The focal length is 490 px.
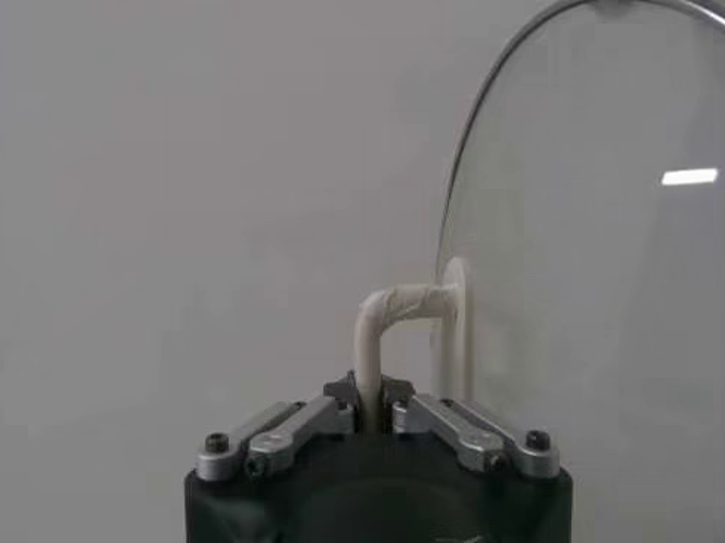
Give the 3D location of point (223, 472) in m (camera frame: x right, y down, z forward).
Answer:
(-0.042, 0.061, 0.144)

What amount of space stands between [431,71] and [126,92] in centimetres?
34.9

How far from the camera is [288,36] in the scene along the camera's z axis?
1.752ft

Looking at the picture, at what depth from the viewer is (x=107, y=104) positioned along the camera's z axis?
54.7cm

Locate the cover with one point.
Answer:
[632,264]

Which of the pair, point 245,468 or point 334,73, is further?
point 334,73

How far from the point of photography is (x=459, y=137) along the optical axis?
0.54 meters

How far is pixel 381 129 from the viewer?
53.6 cm

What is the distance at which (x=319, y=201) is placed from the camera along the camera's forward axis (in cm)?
54.1

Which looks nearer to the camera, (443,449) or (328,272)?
(443,449)

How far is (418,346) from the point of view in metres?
0.55

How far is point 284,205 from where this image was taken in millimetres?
543

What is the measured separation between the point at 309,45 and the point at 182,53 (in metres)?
0.15

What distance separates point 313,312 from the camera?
546 millimetres

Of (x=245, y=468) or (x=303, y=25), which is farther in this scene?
(x=303, y=25)

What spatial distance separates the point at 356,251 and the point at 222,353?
0.19m

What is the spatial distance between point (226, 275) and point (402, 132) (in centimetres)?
25.3

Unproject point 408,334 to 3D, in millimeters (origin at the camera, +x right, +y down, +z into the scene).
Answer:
(50, 70, 546)
